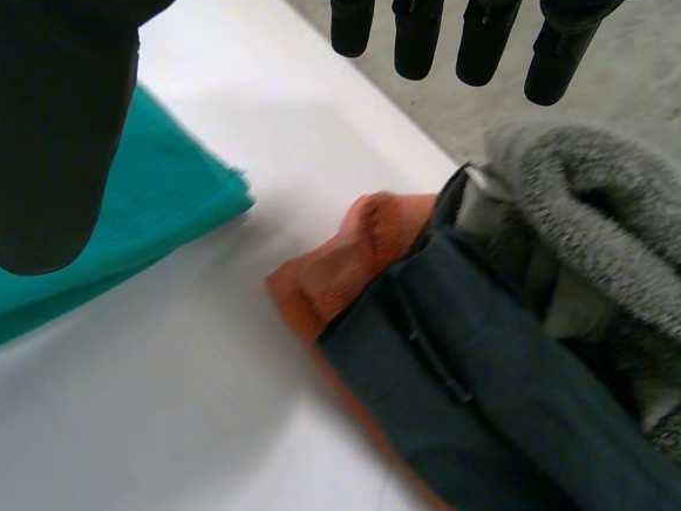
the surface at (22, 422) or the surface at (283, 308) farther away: The surface at (283, 308).
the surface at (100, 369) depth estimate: 17 cm.
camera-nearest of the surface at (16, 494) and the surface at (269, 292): The surface at (16, 494).
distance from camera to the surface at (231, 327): 22 cm.
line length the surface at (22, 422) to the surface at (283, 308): 11 cm.
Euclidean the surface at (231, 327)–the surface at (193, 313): 2 cm.
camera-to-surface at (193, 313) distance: 21 cm.
